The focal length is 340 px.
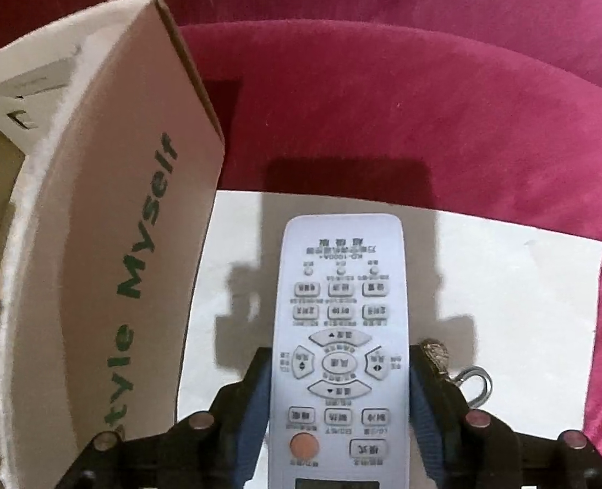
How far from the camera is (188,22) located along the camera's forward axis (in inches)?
10.33

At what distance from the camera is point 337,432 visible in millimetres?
95

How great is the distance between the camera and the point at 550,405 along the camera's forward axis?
0.445 ft

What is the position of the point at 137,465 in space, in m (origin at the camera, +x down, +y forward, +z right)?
(0.051, 0.062, -0.041)

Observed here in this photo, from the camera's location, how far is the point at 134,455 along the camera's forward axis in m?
0.065

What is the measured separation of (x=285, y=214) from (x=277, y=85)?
0.096 meters

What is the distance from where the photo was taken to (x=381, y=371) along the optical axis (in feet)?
0.330

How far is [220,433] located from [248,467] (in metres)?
0.013

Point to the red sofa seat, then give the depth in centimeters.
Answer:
(457,117), 19.0 centimeters

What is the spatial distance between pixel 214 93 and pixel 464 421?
232 millimetres

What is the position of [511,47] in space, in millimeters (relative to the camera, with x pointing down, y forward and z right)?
(-178, 217, 176)

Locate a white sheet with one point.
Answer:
[523,283]

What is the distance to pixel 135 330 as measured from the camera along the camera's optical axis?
12.0 cm

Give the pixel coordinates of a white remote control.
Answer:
[341,327]

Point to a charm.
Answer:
[434,353]

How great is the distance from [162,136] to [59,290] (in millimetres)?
71

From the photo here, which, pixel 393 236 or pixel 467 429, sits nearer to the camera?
pixel 467 429

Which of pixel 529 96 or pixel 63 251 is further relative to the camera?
pixel 529 96

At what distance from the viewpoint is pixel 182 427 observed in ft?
0.232

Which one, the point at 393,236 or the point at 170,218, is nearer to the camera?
the point at 393,236

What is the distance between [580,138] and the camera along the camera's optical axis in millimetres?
179
